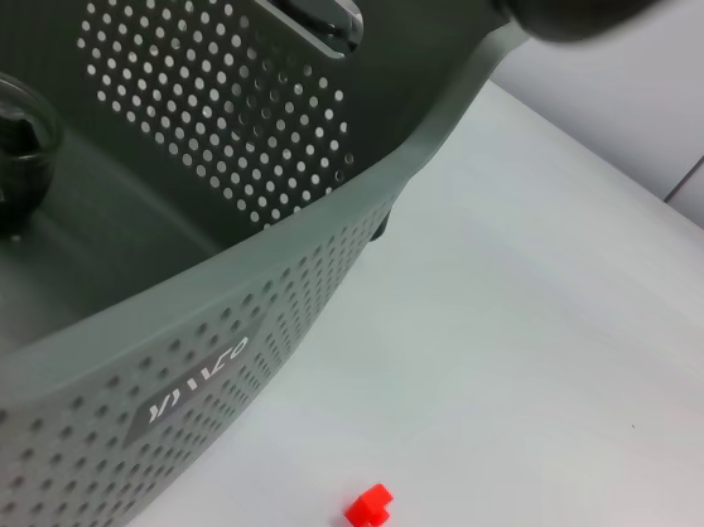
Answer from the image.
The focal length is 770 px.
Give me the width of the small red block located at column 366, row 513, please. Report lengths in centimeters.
1.5 cm.
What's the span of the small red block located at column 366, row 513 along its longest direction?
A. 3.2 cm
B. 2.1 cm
B
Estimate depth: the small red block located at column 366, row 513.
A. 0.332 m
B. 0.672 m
A
